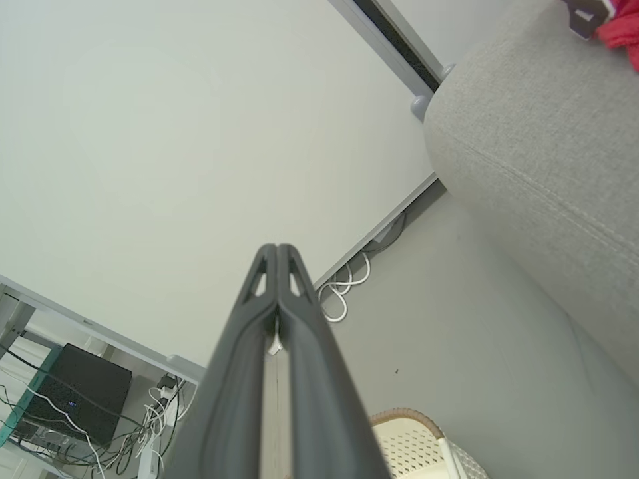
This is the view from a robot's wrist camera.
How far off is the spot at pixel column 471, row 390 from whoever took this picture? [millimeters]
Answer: 554 millimeters.
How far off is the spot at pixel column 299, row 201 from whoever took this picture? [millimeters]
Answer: 776 millimeters.
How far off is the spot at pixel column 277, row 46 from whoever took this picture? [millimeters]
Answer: 607 millimeters.
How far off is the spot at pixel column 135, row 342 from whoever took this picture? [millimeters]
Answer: 910 millimeters.
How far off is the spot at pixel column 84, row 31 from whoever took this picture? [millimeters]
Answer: 526 millimeters.
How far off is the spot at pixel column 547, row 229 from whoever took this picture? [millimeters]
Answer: 259 millimeters.
